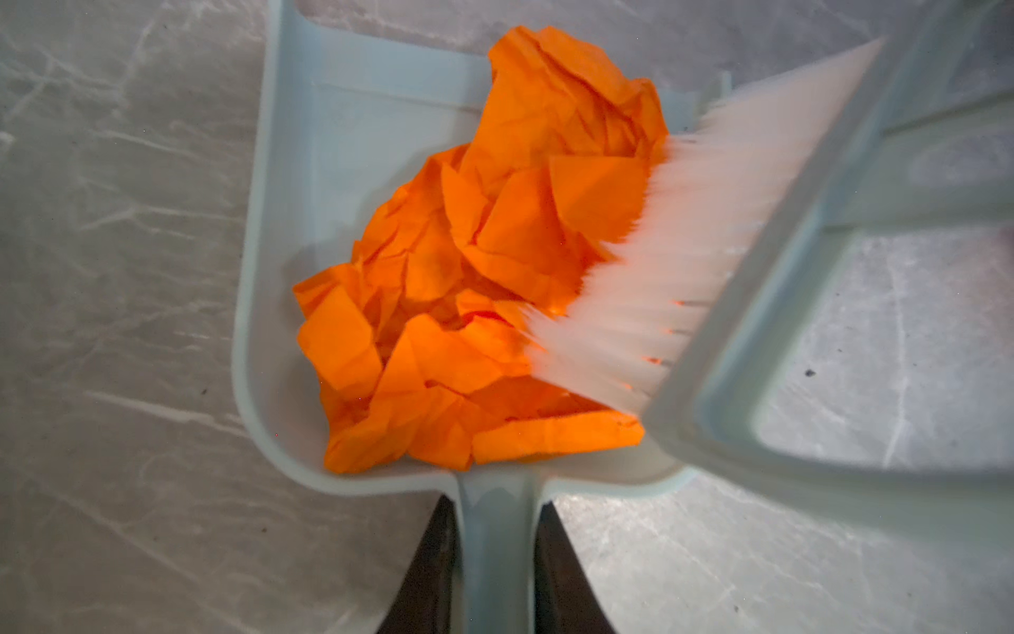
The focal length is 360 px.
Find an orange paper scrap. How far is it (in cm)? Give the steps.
Pixel: (484, 241)
Opposite edges: (460, 469), (493, 47)
Size in pixels = sqrt((493 - 460)^2 + (469 - 47)^2) = 423 px
Actual size: about 10.1 cm
Distance = focal length * actual size / size in pixels = 360 * 10.1 / 423 = 8.6 cm
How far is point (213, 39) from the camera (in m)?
0.101
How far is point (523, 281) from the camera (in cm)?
9.0
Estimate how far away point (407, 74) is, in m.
0.106
